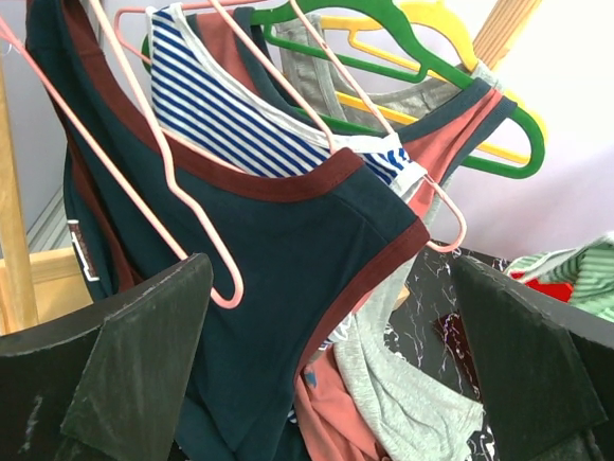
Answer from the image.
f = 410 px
> With the gripper at the image centre, which of its sides is more likely to bump the wooden rack post seen at column 17, row 297, left or right?
Left
> Would a person facing the camera need to reach to their right to get the wooden rack post seen at column 17, row 297?
Yes
